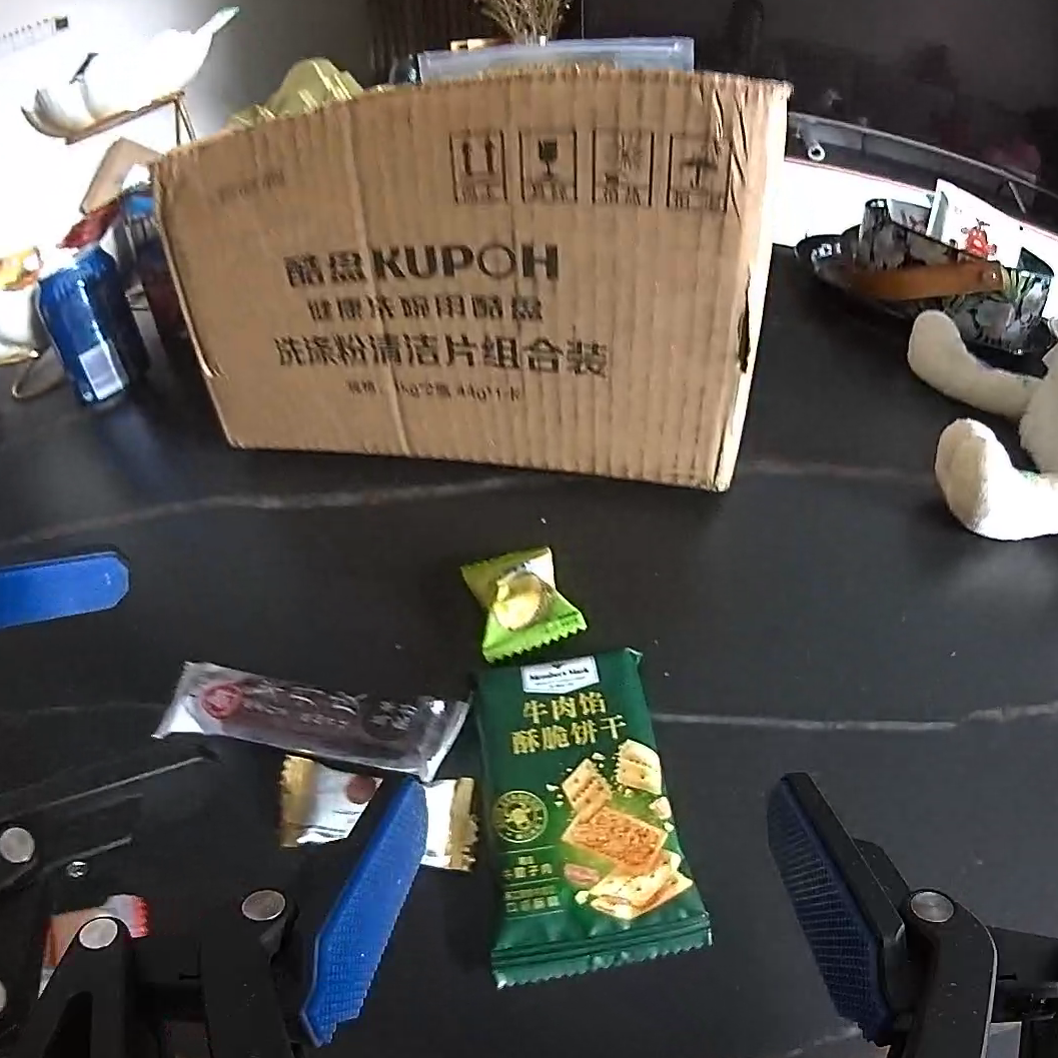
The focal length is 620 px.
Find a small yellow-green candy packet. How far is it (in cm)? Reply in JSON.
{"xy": [529, 614], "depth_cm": 18.5}
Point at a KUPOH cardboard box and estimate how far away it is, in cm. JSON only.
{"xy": [523, 270], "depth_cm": 16.9}
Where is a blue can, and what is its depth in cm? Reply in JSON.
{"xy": [100, 351], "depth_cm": 27.7}
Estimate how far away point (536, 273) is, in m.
0.169
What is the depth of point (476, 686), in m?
0.169
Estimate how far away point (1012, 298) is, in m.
0.286
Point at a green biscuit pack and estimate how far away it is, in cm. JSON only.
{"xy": [596, 871], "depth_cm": 13.8}
